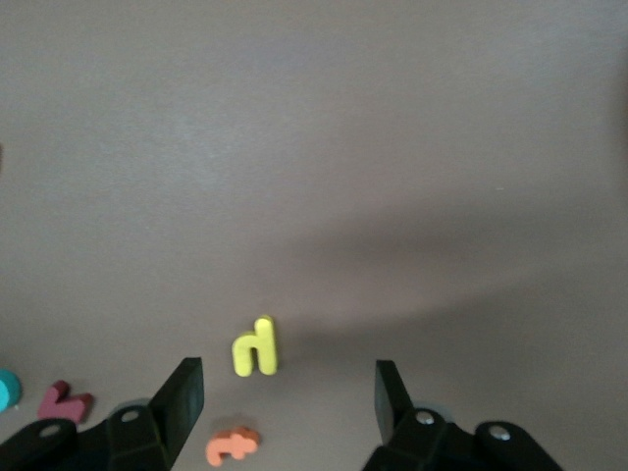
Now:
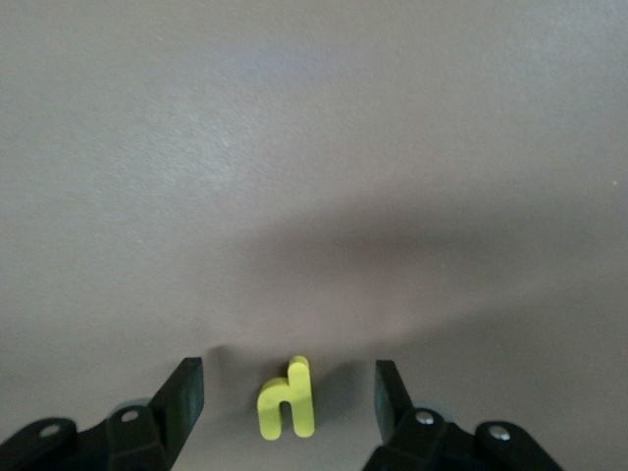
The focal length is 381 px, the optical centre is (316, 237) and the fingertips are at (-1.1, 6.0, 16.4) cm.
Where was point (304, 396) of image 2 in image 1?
[268, 344]
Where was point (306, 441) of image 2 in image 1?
[270, 377]
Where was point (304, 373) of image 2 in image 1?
[268, 327]
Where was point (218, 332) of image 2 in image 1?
[204, 295]
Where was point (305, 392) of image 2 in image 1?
[269, 340]
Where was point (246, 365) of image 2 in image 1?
[225, 320]
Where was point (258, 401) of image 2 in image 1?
[233, 347]
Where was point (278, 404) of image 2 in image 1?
[248, 350]
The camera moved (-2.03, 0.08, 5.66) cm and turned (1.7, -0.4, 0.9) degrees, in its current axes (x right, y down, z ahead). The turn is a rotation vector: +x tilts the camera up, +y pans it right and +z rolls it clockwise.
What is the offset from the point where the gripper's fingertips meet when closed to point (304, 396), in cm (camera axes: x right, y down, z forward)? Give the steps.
Match in image 1: (268, 344)
Lens distortion: small
Corrected for the turn = (268, 344) rotated by (-1.7, 0.4, -0.9) degrees = (272, 357)
Disparity in y = 357 - 396 = -39 px
Pixels from centre = 357 - 237 = 120 px
Depth = (focal length * move down - pixels from centre * move ahead) / disparity = (381 * 0.08 - 120 * 5.66) / (-39) = (30.48 - 679.2) / (-39) = -648.72 / (-39) = 16.6 cm
Right of the camera = (x - centre x) * depth / focal length = (304 - 316) * 16.6 / 381 = -0.5 cm
Down from the camera = (y - centre y) * depth / focal length = (396 - 237) * 16.6 / 381 = 6.9 cm
From the fingertips = (right, down, depth) - fingertips = (-0.5, 6.9, 16.6) - (-1.1, 6.0, 16.4) = (0.6, 0.9, 0.2) cm
Between the fingers? maybe
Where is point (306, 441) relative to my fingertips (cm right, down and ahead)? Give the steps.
Match in image 1: (270, 377)
Lens distortion: small
Corrected for the turn = (270, 377) rotated by (-1.7, 0.4, -0.9) degrees = (275, 391)
Disparity in y = 391 - 441 = -50 px
Pixels from centre = 391 - 237 = 154 px
Depth = (focal length * move down - pixels from centre * move ahead) / disparity = (381 * 0.08 - 154 * 5.66) / (-50) = (30.48 - 871.64) / (-50) = -841.16 / (-50) = 16.8 cm
Right of the camera = (x - centre x) * depth / focal length = (306 - 316) * 16.8 / 381 = -0.4 cm
Down from the camera = (y - centre y) * depth / focal length = (441 - 237) * 16.8 / 381 = 9.0 cm
From the fingertips = (right, down, depth) - fingertips = (-0.4, 9.0, 16.8) - (-1.1, 6.0, 16.4) = (0.7, 3.0, 0.4) cm
Between the fingers? no
